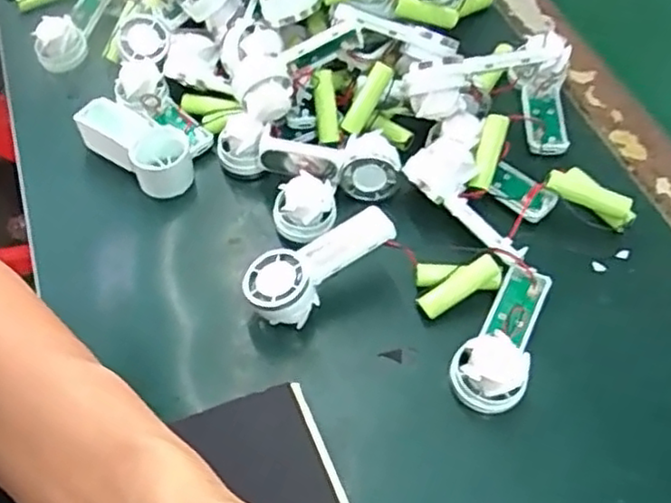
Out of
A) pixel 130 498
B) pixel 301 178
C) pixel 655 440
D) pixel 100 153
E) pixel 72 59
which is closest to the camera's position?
pixel 130 498

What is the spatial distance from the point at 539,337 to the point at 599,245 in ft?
0.26

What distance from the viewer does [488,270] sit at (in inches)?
17.14

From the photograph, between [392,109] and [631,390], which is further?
[392,109]

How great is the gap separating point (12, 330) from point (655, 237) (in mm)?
392

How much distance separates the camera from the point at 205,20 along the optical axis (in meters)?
0.52

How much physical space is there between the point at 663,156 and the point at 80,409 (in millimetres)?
431

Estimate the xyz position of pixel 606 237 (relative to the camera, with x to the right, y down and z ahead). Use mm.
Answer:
(170, -9, 465)

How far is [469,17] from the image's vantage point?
61.3 centimetres

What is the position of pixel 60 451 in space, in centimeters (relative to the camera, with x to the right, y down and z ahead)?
(-10.0, 7.3, 24.1)

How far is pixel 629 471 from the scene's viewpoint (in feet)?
1.29

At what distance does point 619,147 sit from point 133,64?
36.5cm

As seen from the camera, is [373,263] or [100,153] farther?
[100,153]

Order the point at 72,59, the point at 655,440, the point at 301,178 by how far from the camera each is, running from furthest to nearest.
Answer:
the point at 72,59
the point at 301,178
the point at 655,440

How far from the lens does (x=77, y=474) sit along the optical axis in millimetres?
232

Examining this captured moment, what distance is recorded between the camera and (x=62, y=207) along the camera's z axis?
0.51 meters

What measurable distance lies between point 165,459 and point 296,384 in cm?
18.8

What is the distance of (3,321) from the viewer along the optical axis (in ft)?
0.97

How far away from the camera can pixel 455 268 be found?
0.44m

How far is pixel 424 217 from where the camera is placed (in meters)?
0.47

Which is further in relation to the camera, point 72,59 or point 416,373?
point 72,59

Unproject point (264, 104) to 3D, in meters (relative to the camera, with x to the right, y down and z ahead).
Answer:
(-0.050, -0.101, 0.473)

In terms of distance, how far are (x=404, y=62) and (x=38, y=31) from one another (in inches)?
11.79
